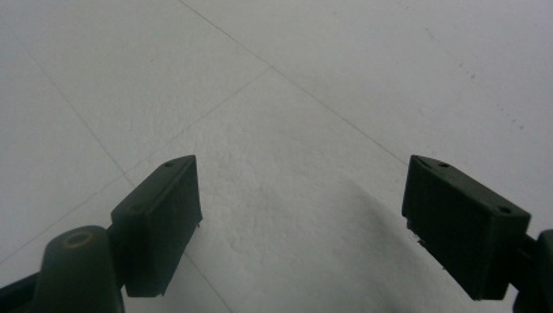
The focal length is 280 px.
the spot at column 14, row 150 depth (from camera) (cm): 13.9
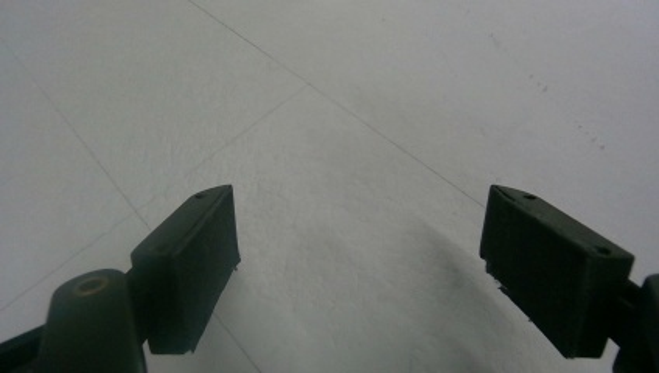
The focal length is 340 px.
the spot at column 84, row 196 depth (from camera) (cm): 14.0
